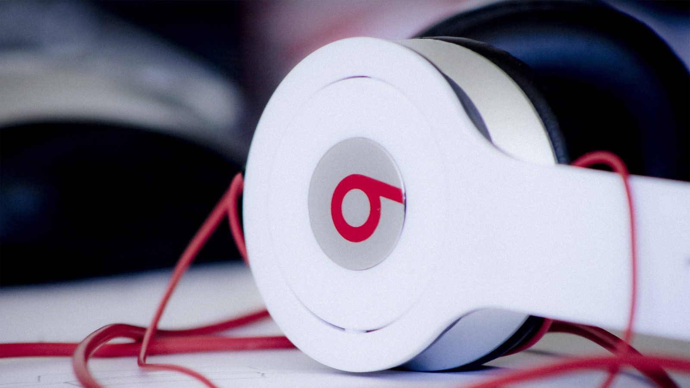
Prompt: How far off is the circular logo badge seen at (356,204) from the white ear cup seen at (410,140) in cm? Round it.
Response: 2 cm

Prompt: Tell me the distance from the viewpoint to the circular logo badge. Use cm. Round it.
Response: 17 cm

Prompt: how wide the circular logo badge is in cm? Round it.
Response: 3 cm

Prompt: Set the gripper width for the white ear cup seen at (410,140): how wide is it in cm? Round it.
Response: 7 cm

